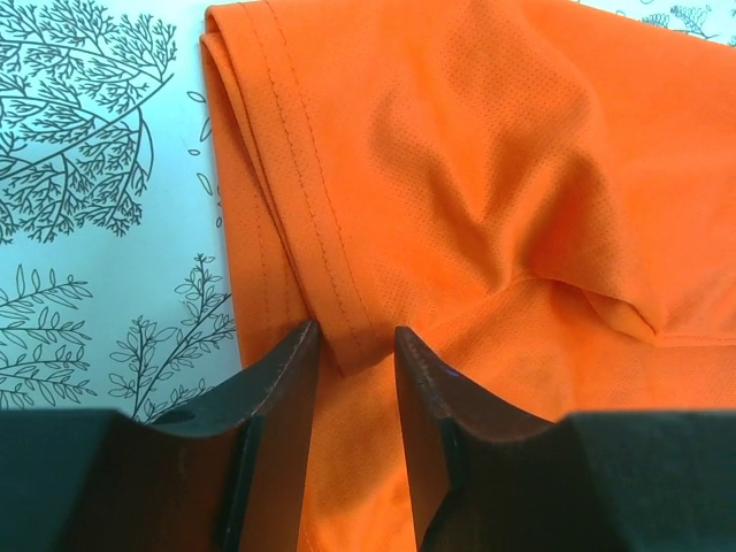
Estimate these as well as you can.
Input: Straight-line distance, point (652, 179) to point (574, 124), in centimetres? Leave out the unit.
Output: 6.4
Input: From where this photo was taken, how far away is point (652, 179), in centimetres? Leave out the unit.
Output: 17.5
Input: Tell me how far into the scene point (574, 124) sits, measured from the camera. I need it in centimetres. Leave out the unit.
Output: 13.6
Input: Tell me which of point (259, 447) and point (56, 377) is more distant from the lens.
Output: point (56, 377)
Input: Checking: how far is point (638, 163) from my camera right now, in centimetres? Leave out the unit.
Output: 17.3
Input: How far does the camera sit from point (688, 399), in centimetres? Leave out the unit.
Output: 20.6
